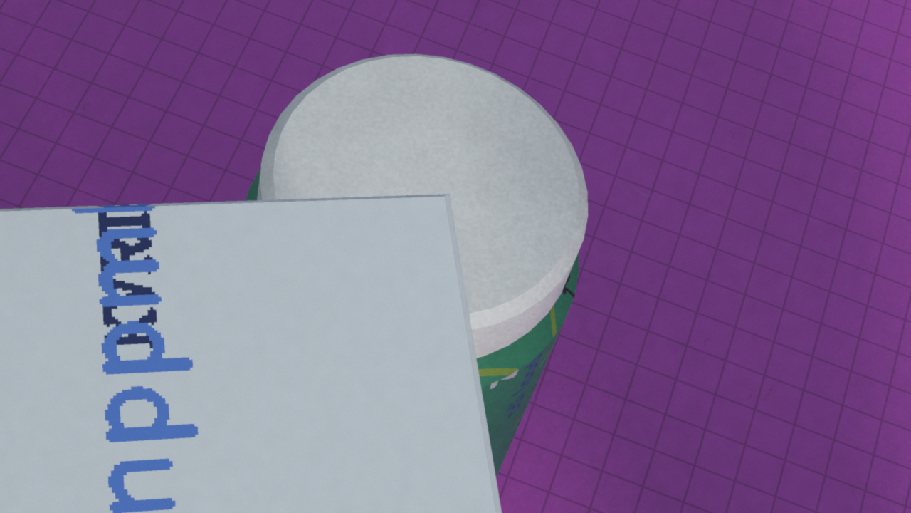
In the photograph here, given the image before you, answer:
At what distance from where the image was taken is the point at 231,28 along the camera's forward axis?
47.0cm

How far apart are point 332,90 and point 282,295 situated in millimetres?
126

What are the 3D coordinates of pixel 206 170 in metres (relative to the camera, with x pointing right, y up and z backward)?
(-0.061, 0.021, -0.446)

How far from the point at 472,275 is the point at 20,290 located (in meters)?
0.121

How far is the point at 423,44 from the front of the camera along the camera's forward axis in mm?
477

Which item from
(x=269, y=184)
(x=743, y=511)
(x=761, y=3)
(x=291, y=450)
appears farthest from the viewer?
(x=761, y=3)

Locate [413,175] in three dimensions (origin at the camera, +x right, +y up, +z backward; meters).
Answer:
(-0.007, 0.013, -0.300)

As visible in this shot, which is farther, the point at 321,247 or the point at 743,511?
the point at 743,511

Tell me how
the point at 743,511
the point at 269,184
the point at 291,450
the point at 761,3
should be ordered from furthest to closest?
the point at 761,3
the point at 743,511
the point at 269,184
the point at 291,450

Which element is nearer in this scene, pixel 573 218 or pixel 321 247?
pixel 321 247

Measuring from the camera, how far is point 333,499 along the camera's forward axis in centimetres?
17.4

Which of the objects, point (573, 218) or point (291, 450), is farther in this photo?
point (573, 218)

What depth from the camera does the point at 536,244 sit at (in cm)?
29.7

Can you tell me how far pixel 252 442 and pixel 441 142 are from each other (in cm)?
13.6

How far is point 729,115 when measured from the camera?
482mm

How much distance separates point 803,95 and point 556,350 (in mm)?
110

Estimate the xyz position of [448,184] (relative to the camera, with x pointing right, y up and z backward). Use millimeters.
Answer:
(-1, 12, -301)

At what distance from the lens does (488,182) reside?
0.991 ft

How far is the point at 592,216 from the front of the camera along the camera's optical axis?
45.8 centimetres

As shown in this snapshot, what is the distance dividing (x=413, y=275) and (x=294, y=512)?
0.097ft

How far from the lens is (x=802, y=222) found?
1.533 ft

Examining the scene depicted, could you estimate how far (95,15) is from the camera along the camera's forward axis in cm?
46.5

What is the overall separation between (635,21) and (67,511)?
347mm
